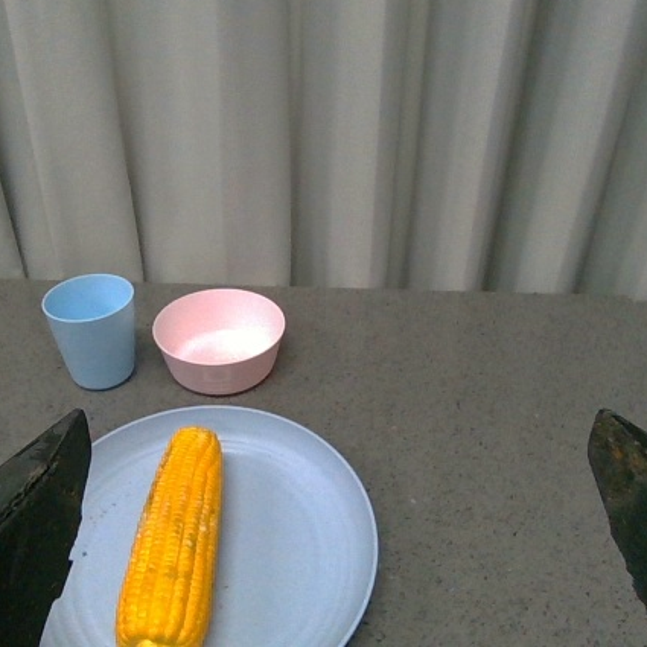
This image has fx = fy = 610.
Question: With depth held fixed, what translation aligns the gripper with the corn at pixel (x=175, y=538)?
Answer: Left by 6.7 cm and down by 22.8 cm.

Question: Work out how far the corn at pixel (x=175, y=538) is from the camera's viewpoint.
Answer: 34.7 cm.

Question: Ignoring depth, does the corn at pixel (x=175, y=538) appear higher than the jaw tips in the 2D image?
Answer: No.

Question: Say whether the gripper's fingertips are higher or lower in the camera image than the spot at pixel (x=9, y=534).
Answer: Higher.

